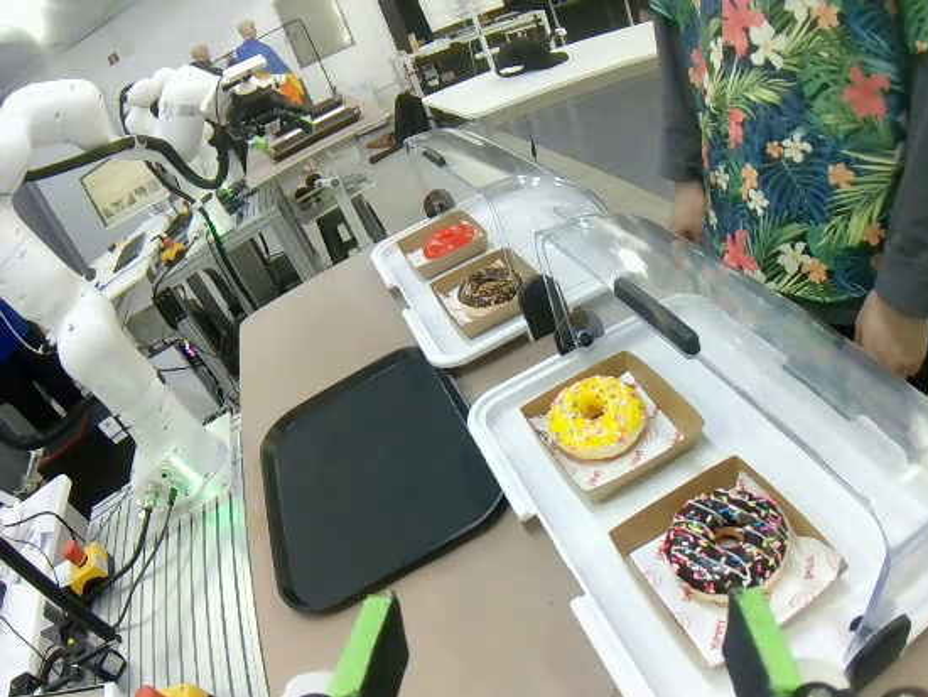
Since the black tray at (377,476) won't move, the donut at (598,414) must go to the left in the image to meet it.
Horizontal move in the image needed to bring the cardboard tray at (669,400) to the black tray at (377,476): left.
